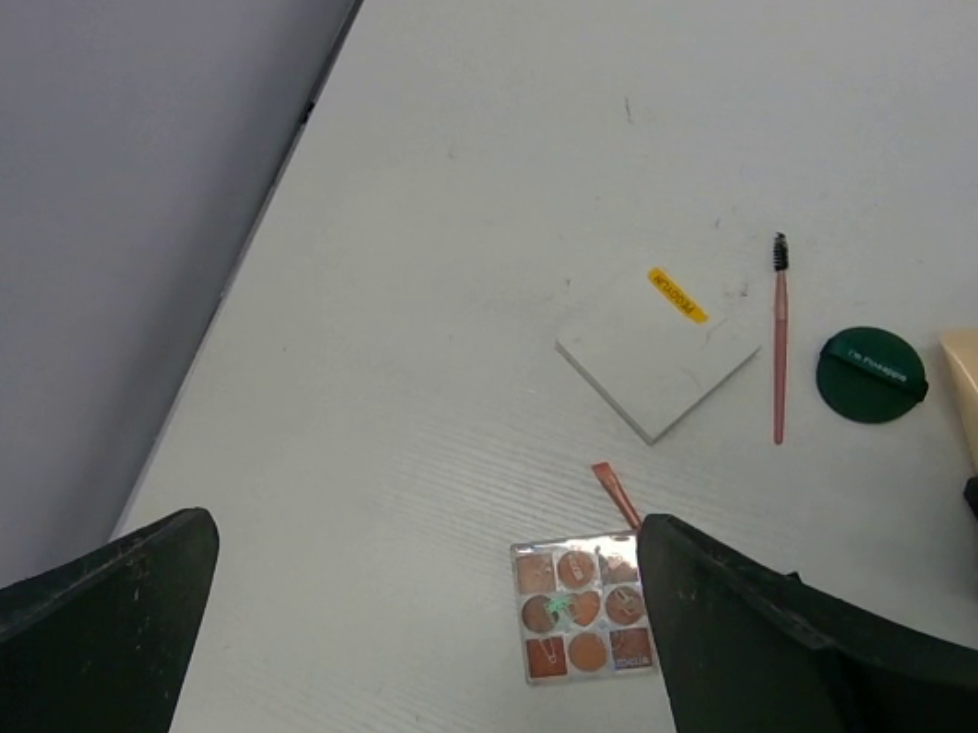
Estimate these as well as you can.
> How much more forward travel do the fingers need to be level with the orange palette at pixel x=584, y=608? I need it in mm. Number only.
84
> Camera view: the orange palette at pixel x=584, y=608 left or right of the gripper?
right
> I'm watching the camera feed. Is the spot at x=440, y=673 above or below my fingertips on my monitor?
below
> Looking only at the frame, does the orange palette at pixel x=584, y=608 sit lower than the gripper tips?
yes
